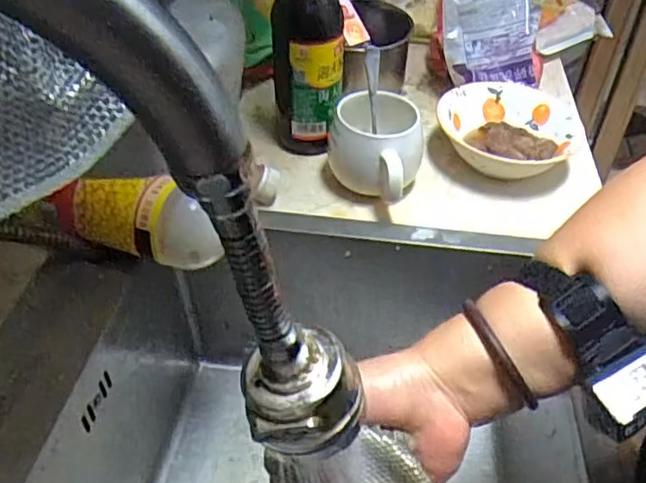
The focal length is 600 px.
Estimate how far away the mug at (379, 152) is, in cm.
58.2
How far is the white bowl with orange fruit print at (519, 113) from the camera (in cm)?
65.4
